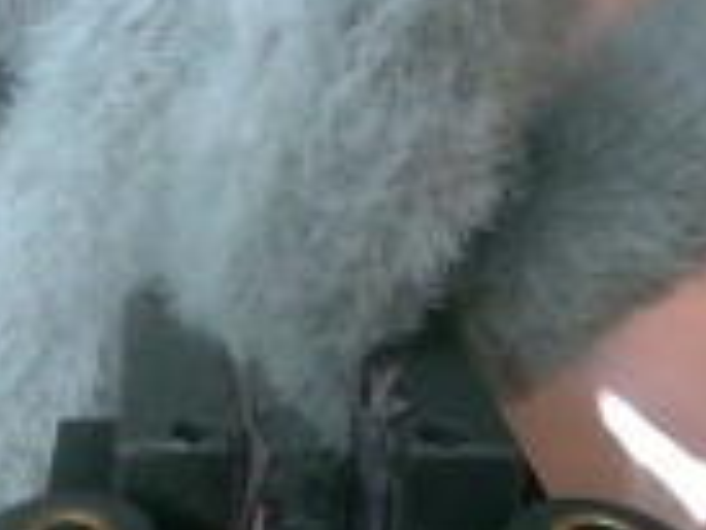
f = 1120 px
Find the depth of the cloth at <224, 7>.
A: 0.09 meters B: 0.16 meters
A: 0.09 meters
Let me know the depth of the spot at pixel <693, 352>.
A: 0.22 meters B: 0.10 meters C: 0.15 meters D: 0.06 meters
A: 0.22 meters
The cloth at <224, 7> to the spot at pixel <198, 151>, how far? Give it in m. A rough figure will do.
0.01 meters.
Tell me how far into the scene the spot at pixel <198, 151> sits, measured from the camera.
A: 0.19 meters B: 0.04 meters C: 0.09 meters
C: 0.09 meters
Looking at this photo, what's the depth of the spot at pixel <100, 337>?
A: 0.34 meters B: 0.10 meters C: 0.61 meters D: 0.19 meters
B: 0.10 meters
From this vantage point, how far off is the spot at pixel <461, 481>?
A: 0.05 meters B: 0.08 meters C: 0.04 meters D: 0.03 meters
B: 0.08 meters
